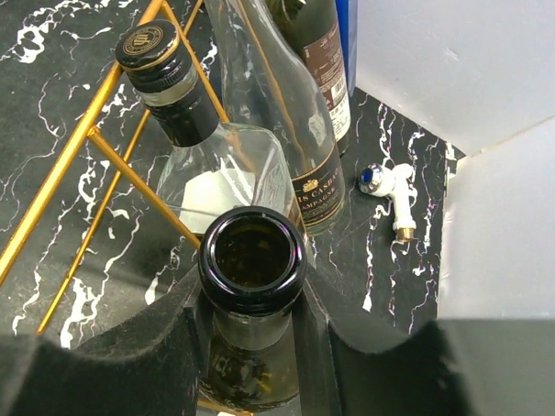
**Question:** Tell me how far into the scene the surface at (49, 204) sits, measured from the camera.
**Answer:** 33.1 centimetres

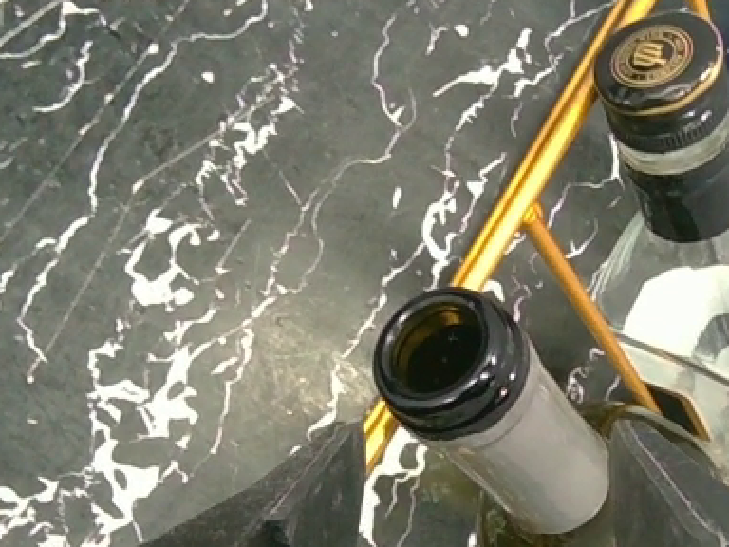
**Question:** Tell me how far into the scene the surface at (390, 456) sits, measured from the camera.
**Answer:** 37.4 centimetres

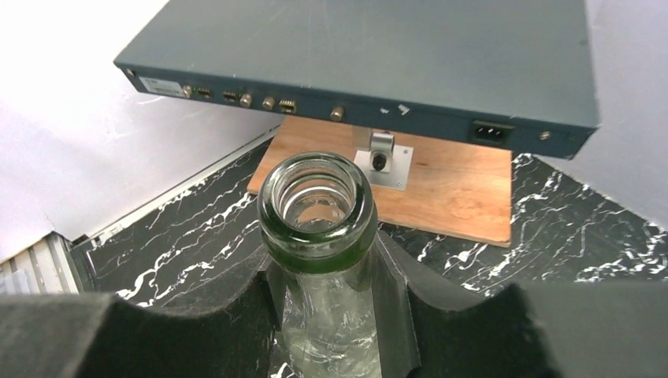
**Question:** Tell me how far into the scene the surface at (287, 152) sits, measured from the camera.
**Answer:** 64.9 centimetres

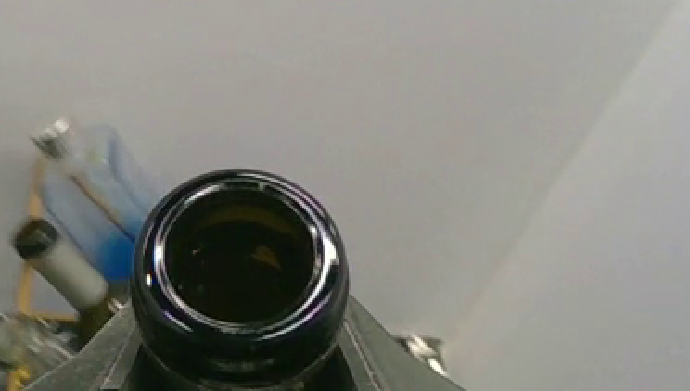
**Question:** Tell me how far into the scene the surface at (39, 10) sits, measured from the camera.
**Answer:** 56.4 centimetres

